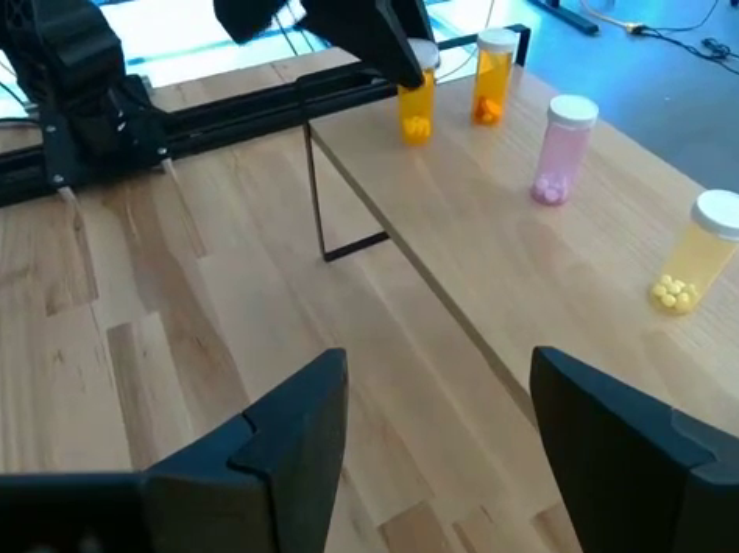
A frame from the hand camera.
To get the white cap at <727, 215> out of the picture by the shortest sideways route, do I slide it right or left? right
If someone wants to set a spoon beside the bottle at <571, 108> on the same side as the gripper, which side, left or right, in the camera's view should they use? left
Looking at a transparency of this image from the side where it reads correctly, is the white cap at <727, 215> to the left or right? right
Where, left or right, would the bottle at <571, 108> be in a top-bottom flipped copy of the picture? right
